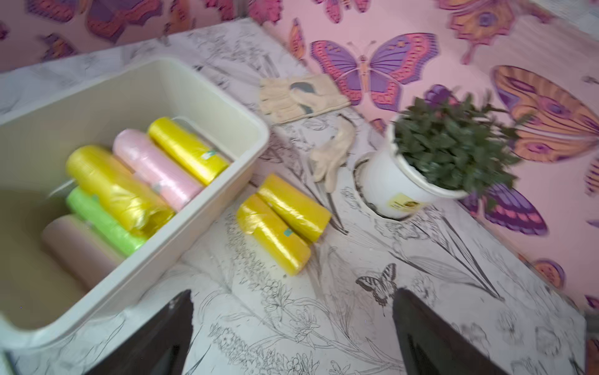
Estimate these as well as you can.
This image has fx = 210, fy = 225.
What lateral offset separates the pink roll located at (157,169) from the gripper's fingertips? Tell me briefly.
Best guess: 19.2 cm to the left.
how much do we translate the arm in the plane perpendicular to the gripper's axis to target the storage box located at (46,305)
Reply in plain English.
22.2 cm to the left and 8.6 cm down to line up with the storage box.
Determine the left-right offset of the white plant pot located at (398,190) from the fingertips. Tell me briefly.
17.9 cm to the right, more or less.
Along the gripper's forward direction, how far do the fingertips have left to the yellow roll located at (259,220)? Tell me briefly.
Approx. 20.8 cm.
Quick check: fingertips to the white plant pot, along the approach axis, how far? Tell me briefly.
I'd say 26.4 cm.
